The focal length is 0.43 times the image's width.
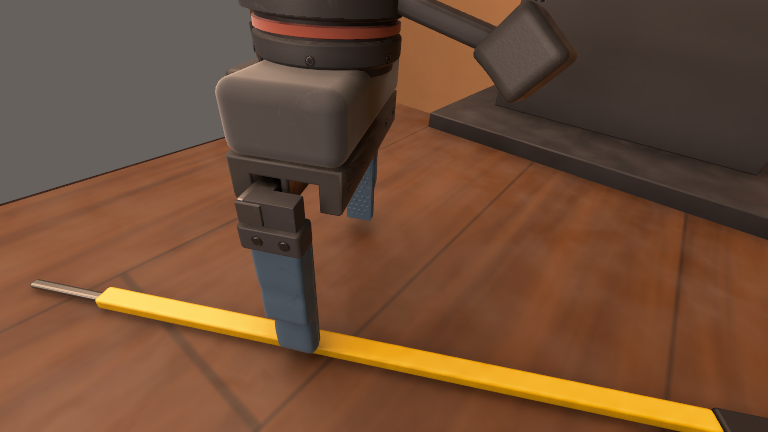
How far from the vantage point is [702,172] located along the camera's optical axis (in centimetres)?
36.7

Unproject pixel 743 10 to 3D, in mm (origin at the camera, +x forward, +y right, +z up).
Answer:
(324, 338, 193)

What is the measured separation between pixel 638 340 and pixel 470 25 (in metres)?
0.212

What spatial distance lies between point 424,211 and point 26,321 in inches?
10.79

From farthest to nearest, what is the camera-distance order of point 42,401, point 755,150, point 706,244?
point 755,150 → point 706,244 → point 42,401

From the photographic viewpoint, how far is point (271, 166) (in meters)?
0.129

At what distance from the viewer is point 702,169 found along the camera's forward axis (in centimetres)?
37.3

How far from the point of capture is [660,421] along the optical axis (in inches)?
6.58

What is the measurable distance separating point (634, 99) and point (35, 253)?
0.584 metres

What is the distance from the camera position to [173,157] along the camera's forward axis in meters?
0.363

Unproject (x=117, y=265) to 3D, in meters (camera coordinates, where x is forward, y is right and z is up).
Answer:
(0.235, -0.182, -0.034)

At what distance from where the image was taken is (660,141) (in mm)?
405

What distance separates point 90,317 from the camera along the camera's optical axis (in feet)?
0.661

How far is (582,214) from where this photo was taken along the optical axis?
1.059ft

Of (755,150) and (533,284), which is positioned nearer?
(533,284)

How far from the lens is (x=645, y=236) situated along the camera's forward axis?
0.301 metres

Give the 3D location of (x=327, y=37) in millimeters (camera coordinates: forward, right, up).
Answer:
(124, -20, 64)

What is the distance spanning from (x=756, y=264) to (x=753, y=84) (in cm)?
19.1

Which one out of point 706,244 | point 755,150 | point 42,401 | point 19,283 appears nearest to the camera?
point 42,401

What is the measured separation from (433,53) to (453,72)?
0.111 m

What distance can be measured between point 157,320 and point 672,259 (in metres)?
0.374

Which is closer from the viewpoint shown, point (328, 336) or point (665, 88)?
point (328, 336)

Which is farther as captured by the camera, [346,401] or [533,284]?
[533,284]
